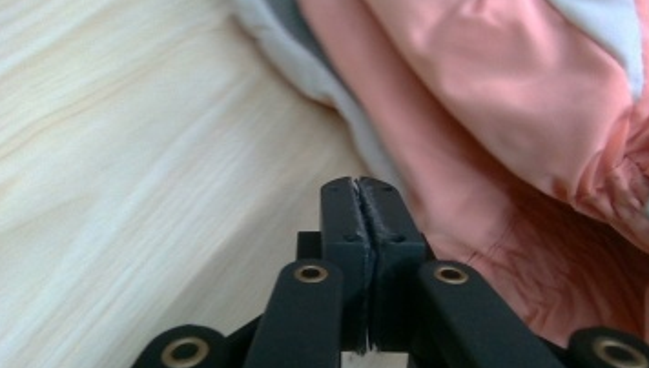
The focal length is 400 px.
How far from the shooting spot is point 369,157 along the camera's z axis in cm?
13.7

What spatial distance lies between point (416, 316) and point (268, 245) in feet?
0.212

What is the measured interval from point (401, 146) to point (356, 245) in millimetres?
54

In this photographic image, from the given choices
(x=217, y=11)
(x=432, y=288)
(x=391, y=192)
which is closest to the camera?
(x=432, y=288)

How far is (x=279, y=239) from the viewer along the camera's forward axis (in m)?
0.131

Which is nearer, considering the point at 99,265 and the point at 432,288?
the point at 432,288

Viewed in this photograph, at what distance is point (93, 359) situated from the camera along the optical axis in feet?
0.350

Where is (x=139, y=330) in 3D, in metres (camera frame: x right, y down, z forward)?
(-0.053, 0.042, 0.112)

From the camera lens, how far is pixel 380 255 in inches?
3.02

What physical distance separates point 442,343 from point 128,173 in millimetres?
110

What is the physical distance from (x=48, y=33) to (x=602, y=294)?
211mm

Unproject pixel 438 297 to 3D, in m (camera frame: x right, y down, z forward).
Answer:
(0.019, 0.019, 0.065)

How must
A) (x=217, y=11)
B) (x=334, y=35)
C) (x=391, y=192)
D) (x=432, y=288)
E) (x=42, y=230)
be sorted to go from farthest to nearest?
(x=217, y=11), (x=334, y=35), (x=42, y=230), (x=391, y=192), (x=432, y=288)

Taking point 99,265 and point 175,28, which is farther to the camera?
point 175,28

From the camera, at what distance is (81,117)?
13.3 cm

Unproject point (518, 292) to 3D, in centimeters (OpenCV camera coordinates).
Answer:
(5.9, 3.3, 12.0)

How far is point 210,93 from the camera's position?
0.148m

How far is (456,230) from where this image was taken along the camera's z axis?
4.75 inches

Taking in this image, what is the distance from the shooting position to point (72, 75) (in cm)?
13.9

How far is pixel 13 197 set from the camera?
0.390 feet

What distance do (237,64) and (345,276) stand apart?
10.8 cm

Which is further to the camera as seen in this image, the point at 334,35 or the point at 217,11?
the point at 217,11
